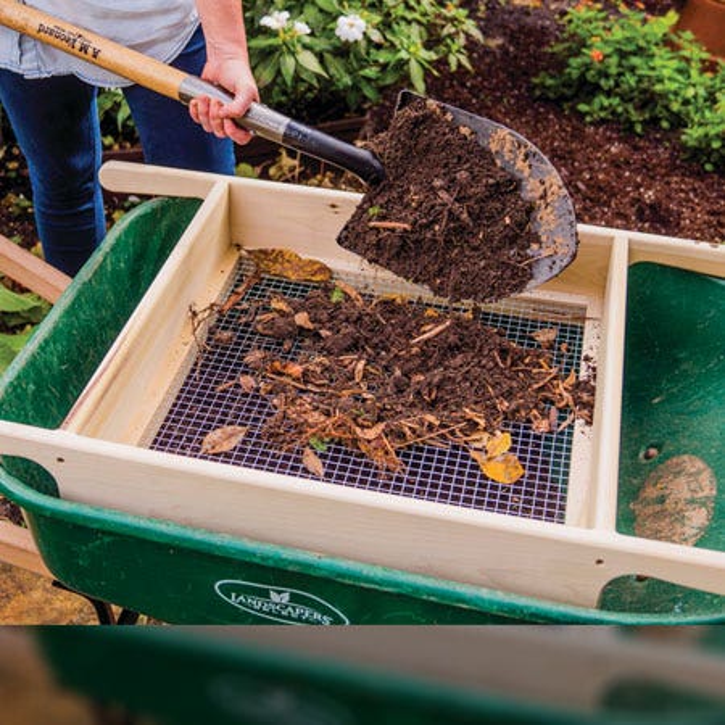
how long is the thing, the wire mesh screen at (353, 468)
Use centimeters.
44.0
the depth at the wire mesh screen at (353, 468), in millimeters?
1418
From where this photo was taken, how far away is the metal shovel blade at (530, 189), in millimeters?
1570
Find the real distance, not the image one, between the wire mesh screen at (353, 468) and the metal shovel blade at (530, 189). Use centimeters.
41.2
